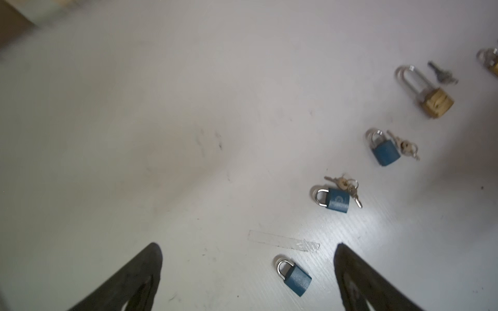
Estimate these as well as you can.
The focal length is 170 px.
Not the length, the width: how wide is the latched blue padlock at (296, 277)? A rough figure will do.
about 25 mm
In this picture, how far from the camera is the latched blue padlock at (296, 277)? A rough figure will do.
about 209 mm
